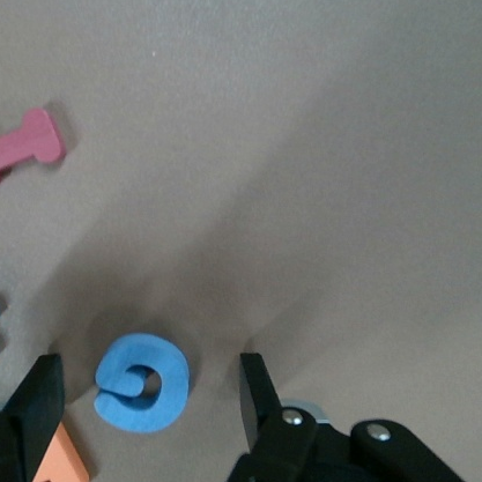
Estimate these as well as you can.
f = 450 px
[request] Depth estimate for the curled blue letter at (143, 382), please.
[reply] The curled blue letter at (143, 382) sits about 6 inches away.
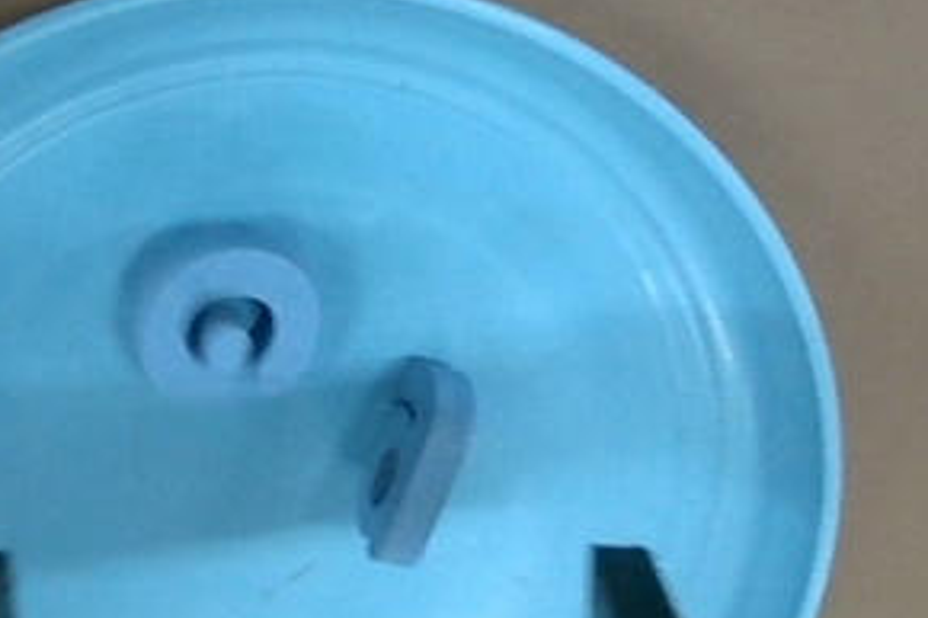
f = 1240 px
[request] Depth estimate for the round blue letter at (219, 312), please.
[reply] The round blue letter at (219, 312) sits about 9 inches away.
